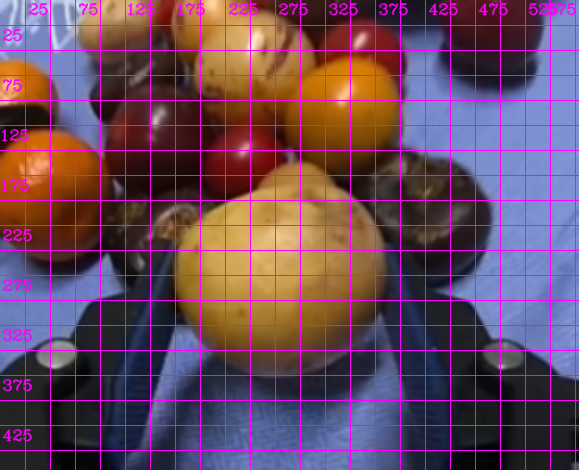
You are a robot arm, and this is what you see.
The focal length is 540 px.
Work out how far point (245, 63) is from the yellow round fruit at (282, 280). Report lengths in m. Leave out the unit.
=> 0.10
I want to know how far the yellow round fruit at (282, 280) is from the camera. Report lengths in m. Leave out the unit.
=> 0.10
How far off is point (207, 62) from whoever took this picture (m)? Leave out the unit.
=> 0.18
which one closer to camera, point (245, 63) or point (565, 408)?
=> point (565, 408)
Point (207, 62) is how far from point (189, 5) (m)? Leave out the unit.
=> 0.04
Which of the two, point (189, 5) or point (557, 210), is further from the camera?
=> point (189, 5)
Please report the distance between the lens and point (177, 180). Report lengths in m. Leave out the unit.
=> 0.18
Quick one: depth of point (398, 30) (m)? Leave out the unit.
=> 0.22
